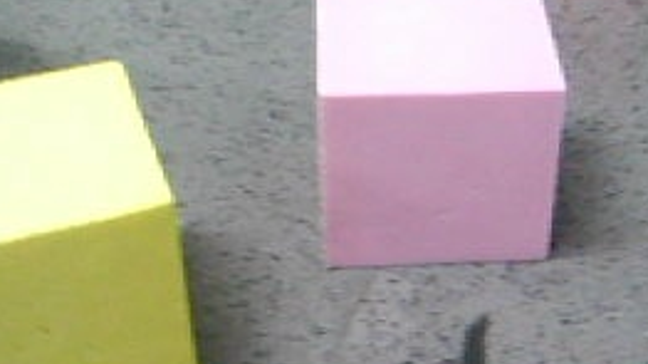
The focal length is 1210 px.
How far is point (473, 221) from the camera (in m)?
0.329
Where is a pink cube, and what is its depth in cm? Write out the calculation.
Pixel: (439, 73)
Edges: (320, 117), (562, 117)
Apparent span = 562 - 320 = 242 px
True span ≈ 6.1 cm
Distance = focal length * true span / apparent span = 1210 * 6.1 / 242 = 30.5 cm
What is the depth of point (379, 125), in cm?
30.6
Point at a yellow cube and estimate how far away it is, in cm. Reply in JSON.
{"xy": [21, 196], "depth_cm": 26.6}
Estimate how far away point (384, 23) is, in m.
0.325
